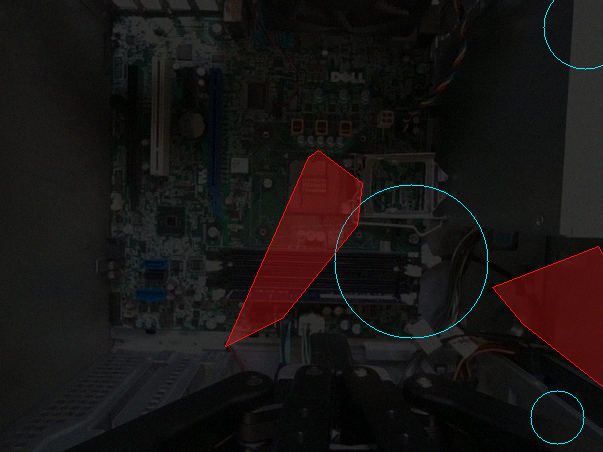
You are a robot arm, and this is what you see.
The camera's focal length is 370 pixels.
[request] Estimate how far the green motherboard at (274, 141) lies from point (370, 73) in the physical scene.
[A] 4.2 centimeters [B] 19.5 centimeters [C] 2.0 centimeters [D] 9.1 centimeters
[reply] [D]
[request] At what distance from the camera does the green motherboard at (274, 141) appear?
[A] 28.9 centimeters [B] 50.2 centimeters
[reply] [A]
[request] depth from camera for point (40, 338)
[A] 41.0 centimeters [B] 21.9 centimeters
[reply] [B]
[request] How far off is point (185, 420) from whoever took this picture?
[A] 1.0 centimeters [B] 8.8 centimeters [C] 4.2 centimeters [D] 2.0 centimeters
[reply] [B]
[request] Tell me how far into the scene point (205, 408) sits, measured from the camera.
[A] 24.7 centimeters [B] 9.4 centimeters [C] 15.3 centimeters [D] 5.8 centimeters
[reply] [B]
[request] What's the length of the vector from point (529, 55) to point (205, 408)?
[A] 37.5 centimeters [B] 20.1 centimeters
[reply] [B]
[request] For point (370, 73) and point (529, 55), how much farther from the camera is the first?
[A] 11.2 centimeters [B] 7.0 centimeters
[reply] [A]
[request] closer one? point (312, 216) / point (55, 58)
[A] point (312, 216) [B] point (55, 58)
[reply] [B]
